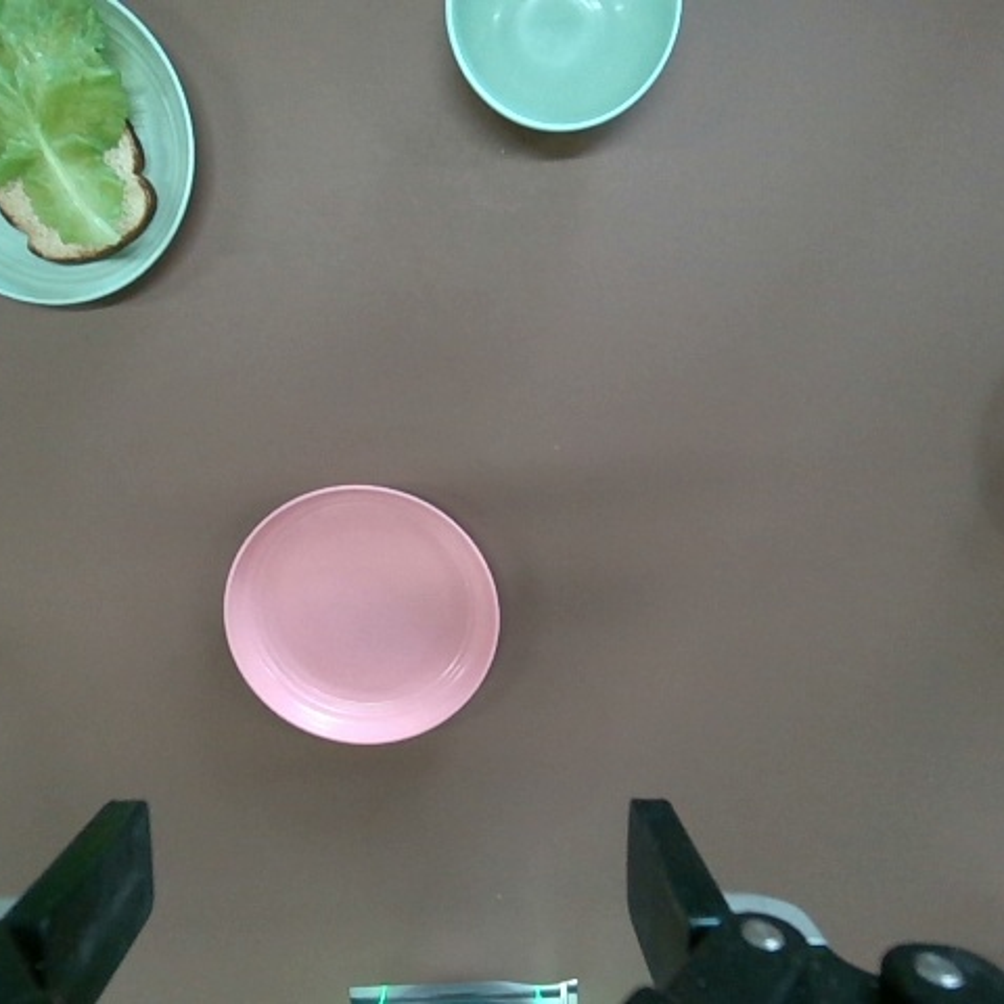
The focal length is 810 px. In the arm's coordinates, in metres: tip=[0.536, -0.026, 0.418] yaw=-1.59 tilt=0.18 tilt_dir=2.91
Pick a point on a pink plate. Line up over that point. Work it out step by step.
Pink plate: at (364, 611)
Where the gripper would land: (450, 440)
Error right in the picture: about -0.067 m
Error up in the picture: about -0.127 m
Picture right, in the arm's axes = (cos(yaw), sin(yaw)) = (cos(-1.59), sin(-1.59)) = (-0.019, -1.000)
Picture up, in the arm's axes = (-sin(yaw), cos(yaw)) = (1.000, -0.019)
Move = error right * picture right + error up * picture up = -0.067 * (-0.019, -1.000) + (-0.127) * (1.000, -0.019) = (-0.126, 0.069) m
Target = tip + move = (0.536, -0.026) + (-0.126, 0.069) = (0.410, 0.043) m
Distance to move = sqrt((-0.126)^2 + 0.069^2) = 0.144 m
Already lined up (within 0.02 m)? 0.144 >= 0.02, so no
